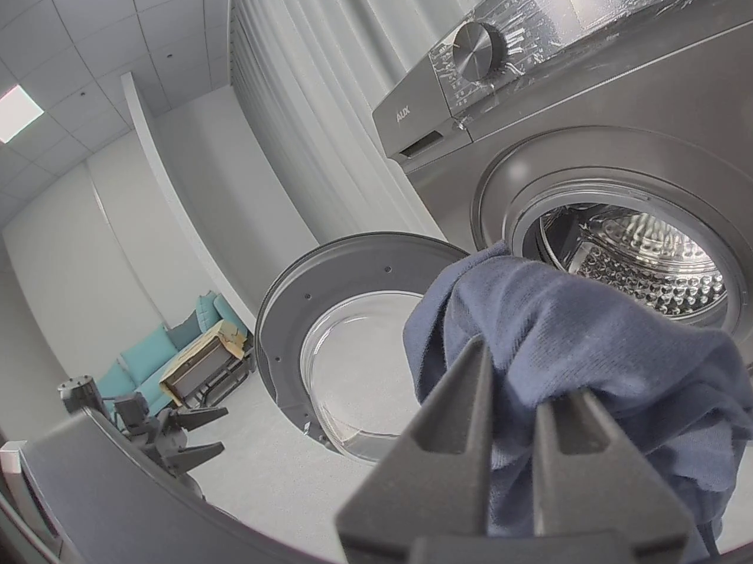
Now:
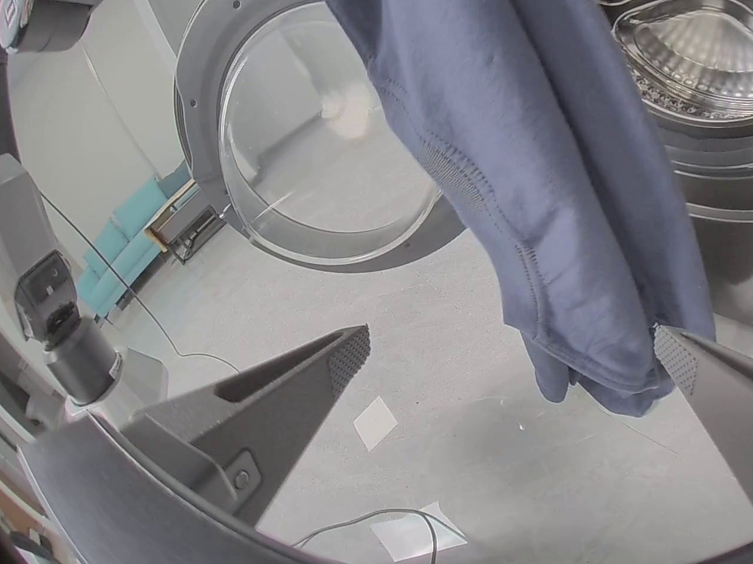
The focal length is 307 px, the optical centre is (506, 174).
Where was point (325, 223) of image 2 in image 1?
[386, 431]
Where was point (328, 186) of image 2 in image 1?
[388, 407]
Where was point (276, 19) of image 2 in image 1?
[340, 306]
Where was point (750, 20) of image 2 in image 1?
hidden
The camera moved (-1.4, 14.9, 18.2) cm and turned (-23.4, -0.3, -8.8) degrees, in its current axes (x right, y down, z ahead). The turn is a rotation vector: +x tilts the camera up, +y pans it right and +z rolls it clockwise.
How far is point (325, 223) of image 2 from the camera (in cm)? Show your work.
Same point in image 1: (386, 431)
Lens distortion: too large to triangulate
Estimated depth ≈ 38.8 cm
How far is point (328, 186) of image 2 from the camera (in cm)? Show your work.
Same point in image 1: (388, 407)
Lens distortion: too large to triangulate
Estimated depth ≈ 36.9 cm
